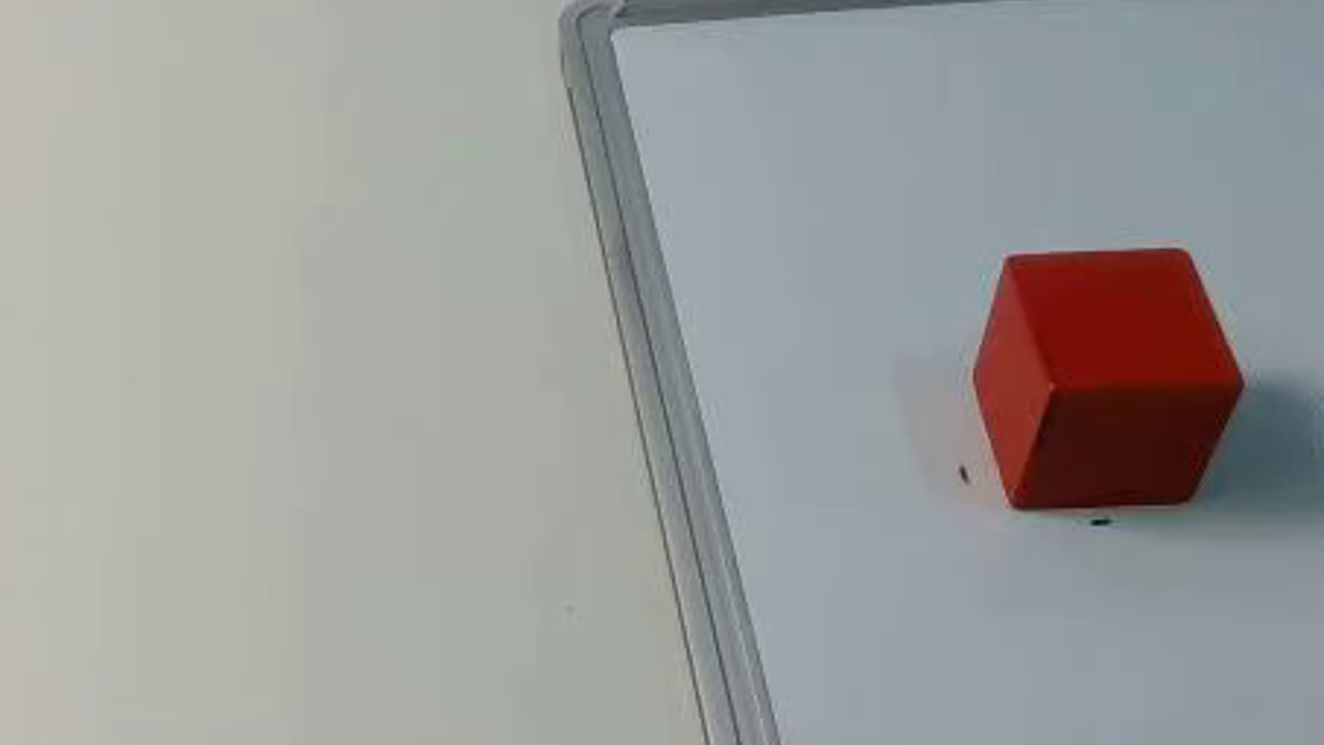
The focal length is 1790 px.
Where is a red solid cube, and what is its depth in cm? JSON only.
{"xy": [1109, 381], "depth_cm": 44.7}
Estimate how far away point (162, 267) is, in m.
0.55
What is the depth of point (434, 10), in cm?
64.7
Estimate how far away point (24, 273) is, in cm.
55.0
